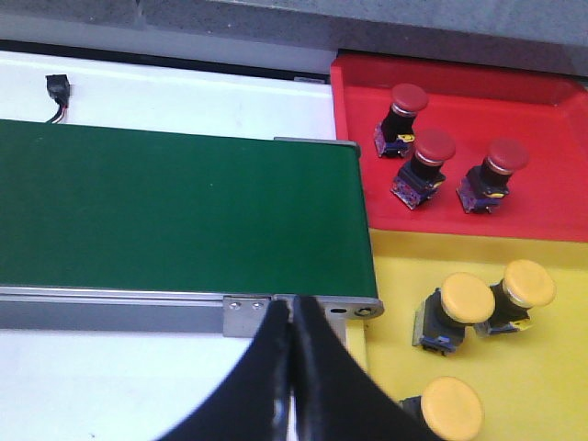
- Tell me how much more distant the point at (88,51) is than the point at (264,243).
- 20.5 cm
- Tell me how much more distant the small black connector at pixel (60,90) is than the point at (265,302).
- 17.1 cm
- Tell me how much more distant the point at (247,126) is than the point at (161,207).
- 16.1 cm
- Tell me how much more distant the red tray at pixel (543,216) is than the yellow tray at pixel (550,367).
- 9.6 cm
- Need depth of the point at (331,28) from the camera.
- 49.3 cm
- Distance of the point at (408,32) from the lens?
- 49.6 cm
